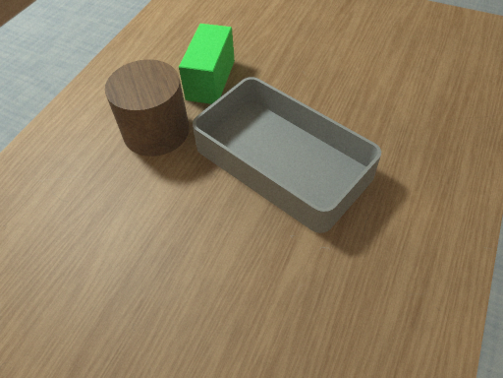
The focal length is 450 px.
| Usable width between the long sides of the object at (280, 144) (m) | 0.065 m |
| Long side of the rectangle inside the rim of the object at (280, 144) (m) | 0.119 m |
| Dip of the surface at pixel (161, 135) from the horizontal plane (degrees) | 90 deg |
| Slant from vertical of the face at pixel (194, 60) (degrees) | 90 deg |
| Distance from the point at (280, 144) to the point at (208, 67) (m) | 0.081 m |
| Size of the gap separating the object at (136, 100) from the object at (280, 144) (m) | 0.011 m |
